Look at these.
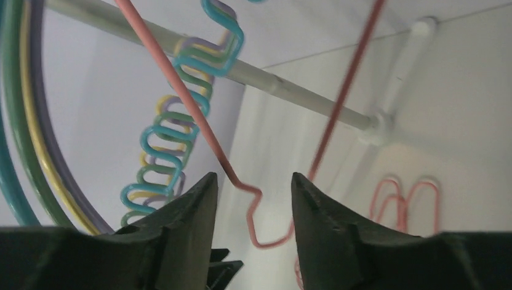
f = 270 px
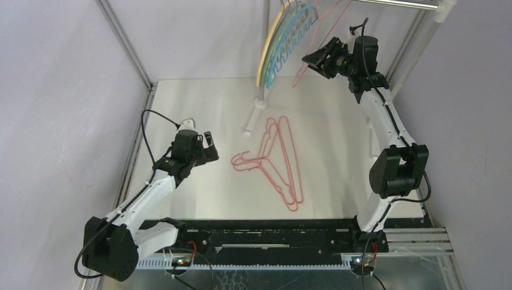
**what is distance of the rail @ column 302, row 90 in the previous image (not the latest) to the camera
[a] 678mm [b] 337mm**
b

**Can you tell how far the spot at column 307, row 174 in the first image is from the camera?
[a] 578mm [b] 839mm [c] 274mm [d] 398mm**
a

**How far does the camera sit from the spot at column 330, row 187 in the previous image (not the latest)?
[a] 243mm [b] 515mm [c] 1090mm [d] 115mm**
b

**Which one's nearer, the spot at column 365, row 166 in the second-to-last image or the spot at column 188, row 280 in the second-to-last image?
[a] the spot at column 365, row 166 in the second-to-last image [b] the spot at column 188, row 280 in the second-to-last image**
b

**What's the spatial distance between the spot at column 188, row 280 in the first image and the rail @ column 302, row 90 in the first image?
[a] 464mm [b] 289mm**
b

